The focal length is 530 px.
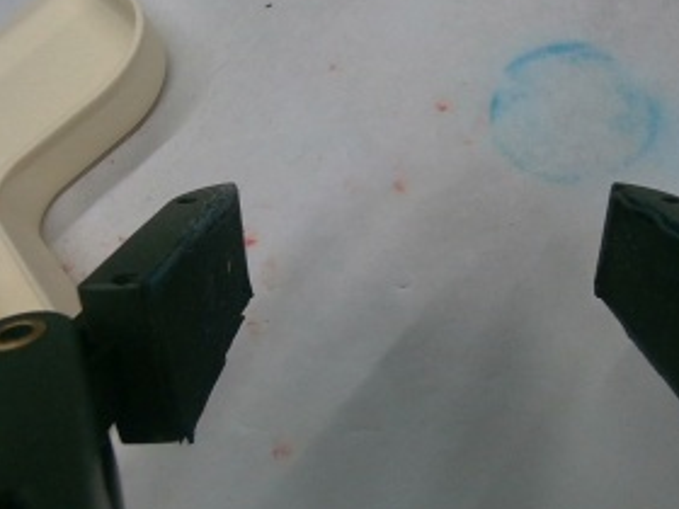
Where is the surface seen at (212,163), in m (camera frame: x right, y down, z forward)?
(-0.040, -0.029, 0.171)

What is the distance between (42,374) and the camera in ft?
0.225

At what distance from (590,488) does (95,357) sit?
0.097 metres

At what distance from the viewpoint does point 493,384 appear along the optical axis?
119 millimetres

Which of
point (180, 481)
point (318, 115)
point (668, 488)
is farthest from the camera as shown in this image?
point (318, 115)

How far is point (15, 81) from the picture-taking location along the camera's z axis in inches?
8.48

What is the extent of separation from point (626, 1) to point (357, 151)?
0.312 ft

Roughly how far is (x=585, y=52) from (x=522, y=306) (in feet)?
0.270

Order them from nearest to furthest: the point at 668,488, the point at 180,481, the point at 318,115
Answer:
the point at 668,488 → the point at 180,481 → the point at 318,115

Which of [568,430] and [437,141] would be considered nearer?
[568,430]

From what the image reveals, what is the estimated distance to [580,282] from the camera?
122 mm

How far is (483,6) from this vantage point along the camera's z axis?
167 mm

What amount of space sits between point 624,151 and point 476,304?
58 millimetres

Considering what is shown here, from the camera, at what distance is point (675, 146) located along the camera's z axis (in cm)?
12.9

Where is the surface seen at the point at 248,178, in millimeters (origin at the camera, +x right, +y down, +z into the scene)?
(-27, -23, 165)

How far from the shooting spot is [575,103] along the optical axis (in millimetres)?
143

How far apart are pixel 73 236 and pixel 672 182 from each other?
0.574 feet

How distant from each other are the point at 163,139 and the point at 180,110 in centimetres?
1.2

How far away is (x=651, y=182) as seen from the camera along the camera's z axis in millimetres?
127

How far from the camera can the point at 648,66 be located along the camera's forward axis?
141 millimetres

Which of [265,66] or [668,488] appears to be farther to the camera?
[265,66]

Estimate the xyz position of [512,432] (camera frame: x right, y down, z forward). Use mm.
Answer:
(39, 40, 113)

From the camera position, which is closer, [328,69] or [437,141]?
[437,141]
